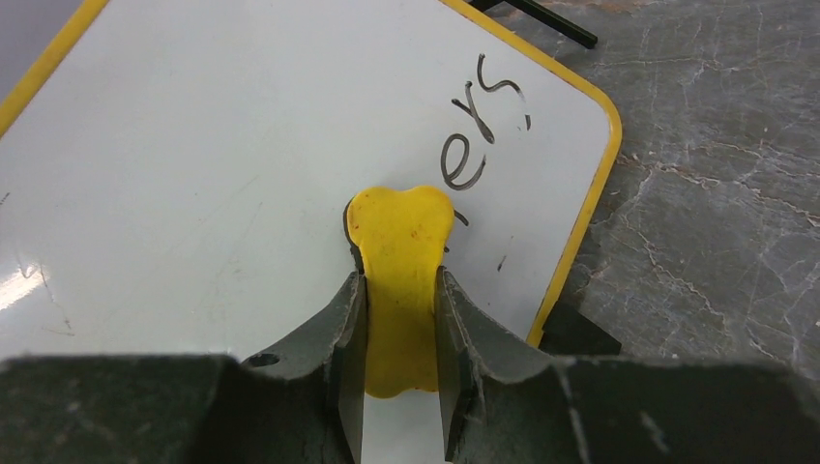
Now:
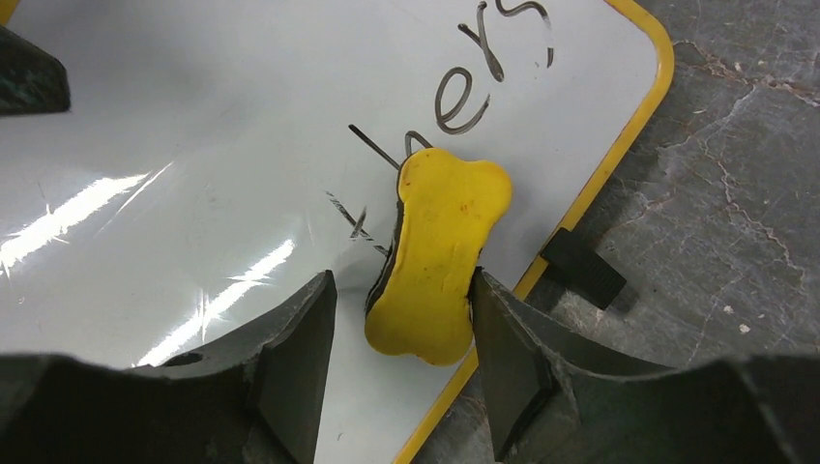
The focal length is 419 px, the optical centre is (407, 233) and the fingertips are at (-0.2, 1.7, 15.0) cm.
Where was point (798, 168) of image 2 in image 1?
[698, 232]
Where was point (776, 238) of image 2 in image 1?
[697, 290]
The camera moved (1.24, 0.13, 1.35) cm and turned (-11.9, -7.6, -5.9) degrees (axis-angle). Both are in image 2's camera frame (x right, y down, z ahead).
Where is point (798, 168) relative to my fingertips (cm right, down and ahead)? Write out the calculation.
Same point in image 1: (698, 232)
Lens distortion: small
Without the rotation = (698, 232) rotated by (11.9, 7.6, 5.9) degrees = (798, 176)
Shift in y = 176 - 168 = 8 px, too small to triangulate
Depth by eye: about 14.4 cm
Right of the camera: about 13.6 cm
Down from the camera: about -2.3 cm
From the fingertips = (right, down, depth) - fingertips = (13.6, -2.3, 14.4) - (-0.2, 1.7, 15.0) = (13.8, -4.0, -0.6) cm
If I closed now, would that point be between the fingertips? no
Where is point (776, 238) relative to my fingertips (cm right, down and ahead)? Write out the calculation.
Same point in image 1: (697, 290)
Lens distortion: small
Without the rotation = (697, 290) rotated by (11.9, 7.6, 5.9) degrees = (779, 239)
Shift in x = 779 - 776 = 3 px, too small to triangulate
Depth by eye: about 14.1 cm
Right of the camera: about 12.6 cm
Down from the camera: about 0.2 cm
From the fingertips = (right, down, depth) - fingertips = (12.6, 0.2, 14.1) - (-0.2, 1.7, 15.0) = (12.8, -1.5, -0.9) cm
If I closed now, would that point be between the fingertips? no
